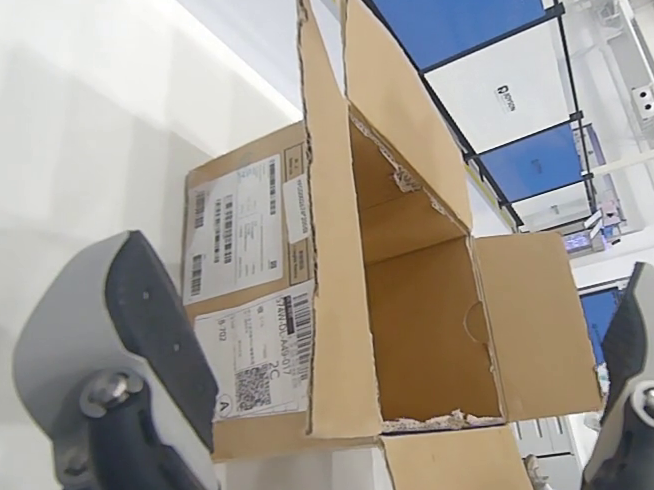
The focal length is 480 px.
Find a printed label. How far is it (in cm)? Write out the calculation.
Position in the image: (256, 348)
Edge pixels: (252, 303), (279, 413)
Size in the image = sqrt((279 - 252)^2 + (413 - 303)^2) = 113 px
Real size: about 7.7 cm
Depth = focal length * real size / size in the image = 480 * 7.7 / 113 = 32.7 cm
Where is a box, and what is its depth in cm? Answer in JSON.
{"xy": [345, 300], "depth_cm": 25.1}
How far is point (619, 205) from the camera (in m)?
6.277
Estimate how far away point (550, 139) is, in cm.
409.8
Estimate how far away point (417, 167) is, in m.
0.475
